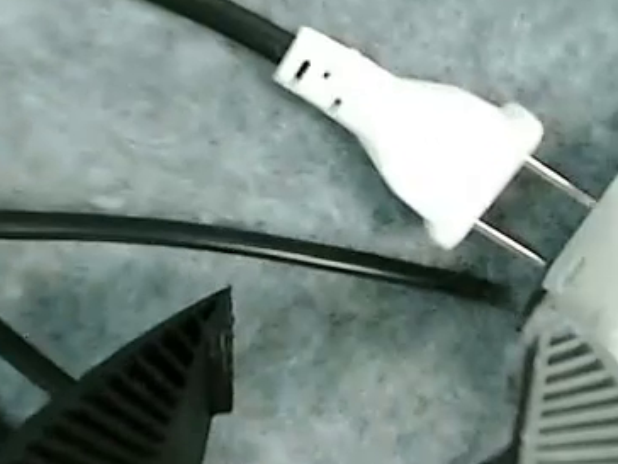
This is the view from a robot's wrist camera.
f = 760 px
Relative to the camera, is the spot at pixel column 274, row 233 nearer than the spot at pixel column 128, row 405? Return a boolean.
false

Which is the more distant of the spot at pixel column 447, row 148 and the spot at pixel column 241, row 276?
I'd go with the spot at pixel column 241, row 276.

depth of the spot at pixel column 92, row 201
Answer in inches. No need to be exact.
The camera is 5 inches from the spot at pixel column 92, row 201.

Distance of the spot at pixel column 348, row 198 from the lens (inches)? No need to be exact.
It's roughly 5 inches from the lens.

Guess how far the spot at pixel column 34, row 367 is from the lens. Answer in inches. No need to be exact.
Around 5 inches.

